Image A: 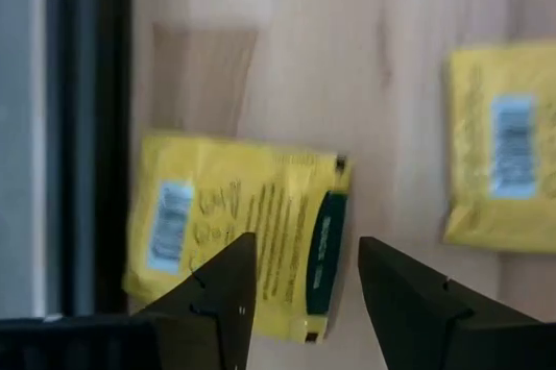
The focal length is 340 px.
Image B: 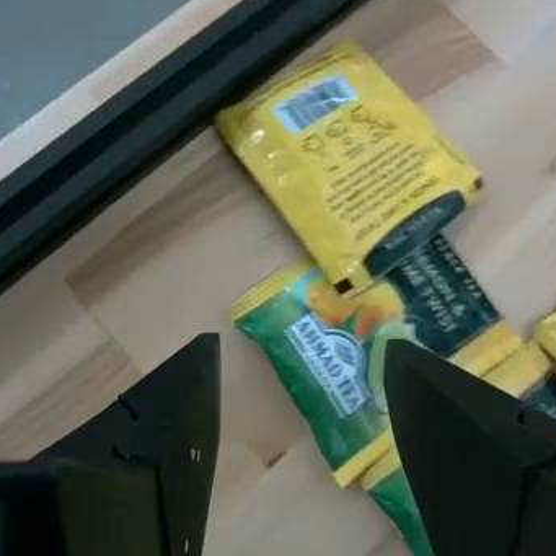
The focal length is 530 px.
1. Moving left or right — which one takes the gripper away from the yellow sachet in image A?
Left
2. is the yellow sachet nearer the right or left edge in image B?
Right
